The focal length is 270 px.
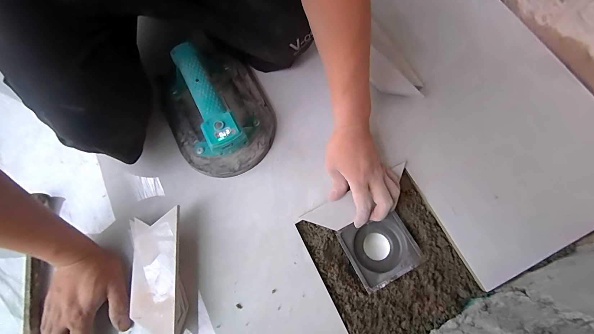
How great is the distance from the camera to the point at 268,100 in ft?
1.55

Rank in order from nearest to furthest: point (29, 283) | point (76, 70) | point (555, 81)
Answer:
1. point (76, 70)
2. point (29, 283)
3. point (555, 81)

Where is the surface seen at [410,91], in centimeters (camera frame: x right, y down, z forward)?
(18.6, -12.4, 44.3)

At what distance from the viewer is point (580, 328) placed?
0.24 metres

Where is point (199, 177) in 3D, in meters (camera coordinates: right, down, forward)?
(-0.159, 0.017, 0.442)

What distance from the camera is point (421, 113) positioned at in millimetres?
449

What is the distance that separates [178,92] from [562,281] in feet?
2.00

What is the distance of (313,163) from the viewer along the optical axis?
434 millimetres

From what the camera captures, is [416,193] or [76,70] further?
[416,193]

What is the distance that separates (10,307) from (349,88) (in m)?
1.07

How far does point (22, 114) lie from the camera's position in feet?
1.85

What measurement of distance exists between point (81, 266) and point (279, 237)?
10.51 inches

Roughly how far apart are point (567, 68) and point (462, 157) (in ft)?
0.83

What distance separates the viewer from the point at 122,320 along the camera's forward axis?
1.217 ft

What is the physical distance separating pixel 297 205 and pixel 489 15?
0.52 meters

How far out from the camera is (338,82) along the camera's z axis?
36.1cm

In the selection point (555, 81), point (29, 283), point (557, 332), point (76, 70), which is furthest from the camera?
point (555, 81)

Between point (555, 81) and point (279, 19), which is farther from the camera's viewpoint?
point (555, 81)

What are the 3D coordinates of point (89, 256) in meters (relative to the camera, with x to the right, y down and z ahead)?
(-0.279, 0.119, 0.363)

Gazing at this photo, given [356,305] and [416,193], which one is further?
[416,193]

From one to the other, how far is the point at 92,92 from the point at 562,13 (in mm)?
724

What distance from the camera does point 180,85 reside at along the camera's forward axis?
46.9 centimetres

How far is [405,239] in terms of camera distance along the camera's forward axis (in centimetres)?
40.8
